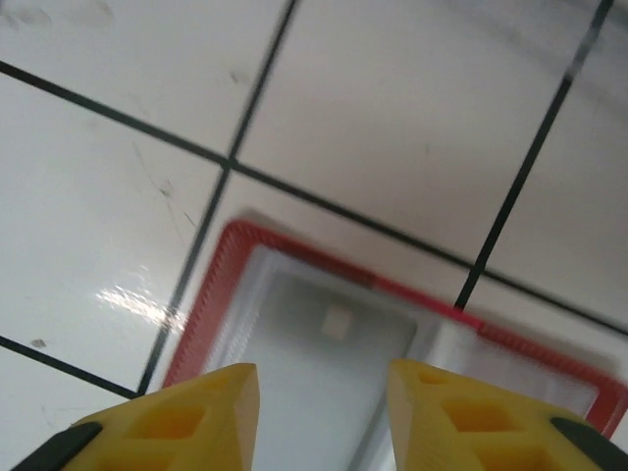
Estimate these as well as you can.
How much deeper does the surface at x=597, y=299 sit in the image than the surface at x=213, y=395? Give it in cm. Format: JSON
Answer: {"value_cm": 7.0}
What depth does the camera see the grey credit card @ x=324, y=363 at? Give it in cm. Format: JSON
Answer: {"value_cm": 14.5}
Could you estimate how far the surface at x=585, y=115 is from the camera? Give it in cm. Format: JSON
Answer: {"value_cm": 13.6}
Would you say the surface at x=82, y=101 sits under 8.3 centimetres away from the camera? Format: JSON
Answer: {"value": false}
